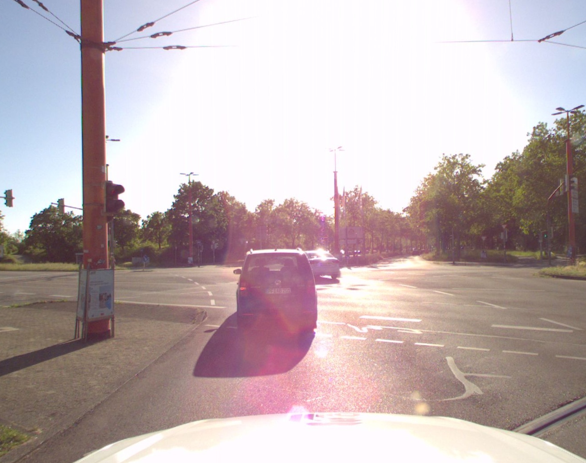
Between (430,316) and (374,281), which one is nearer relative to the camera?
(430,316)

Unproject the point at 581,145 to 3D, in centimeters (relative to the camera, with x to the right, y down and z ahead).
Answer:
(3347, -982, 4868)

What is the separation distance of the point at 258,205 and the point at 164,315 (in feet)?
230

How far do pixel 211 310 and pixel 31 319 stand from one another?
419 centimetres

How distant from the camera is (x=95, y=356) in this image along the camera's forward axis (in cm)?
652

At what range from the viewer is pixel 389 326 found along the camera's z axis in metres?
8.68

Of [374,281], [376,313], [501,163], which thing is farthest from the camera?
[501,163]

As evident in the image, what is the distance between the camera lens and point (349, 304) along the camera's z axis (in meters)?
12.0

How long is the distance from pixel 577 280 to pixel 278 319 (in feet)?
45.2

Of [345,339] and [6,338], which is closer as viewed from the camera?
[345,339]

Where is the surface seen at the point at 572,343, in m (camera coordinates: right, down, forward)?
(4.49, 1.77, 6.63)

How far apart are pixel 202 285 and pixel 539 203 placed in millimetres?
44804

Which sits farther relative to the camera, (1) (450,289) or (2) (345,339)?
(1) (450,289)

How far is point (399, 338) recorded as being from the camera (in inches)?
288

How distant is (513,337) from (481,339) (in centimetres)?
67

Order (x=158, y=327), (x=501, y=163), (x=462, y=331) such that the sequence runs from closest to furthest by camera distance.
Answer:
(x=462, y=331) < (x=158, y=327) < (x=501, y=163)

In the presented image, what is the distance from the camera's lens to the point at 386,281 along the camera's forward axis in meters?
19.3

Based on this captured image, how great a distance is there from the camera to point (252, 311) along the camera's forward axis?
8380 millimetres

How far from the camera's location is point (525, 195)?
5423 cm

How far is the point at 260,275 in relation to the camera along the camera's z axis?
10.1 meters

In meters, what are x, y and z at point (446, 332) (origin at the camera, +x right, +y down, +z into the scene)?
(2.85, 1.84, 7.80)

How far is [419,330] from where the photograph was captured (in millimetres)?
8196

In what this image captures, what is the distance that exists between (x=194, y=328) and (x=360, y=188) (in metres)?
53.6
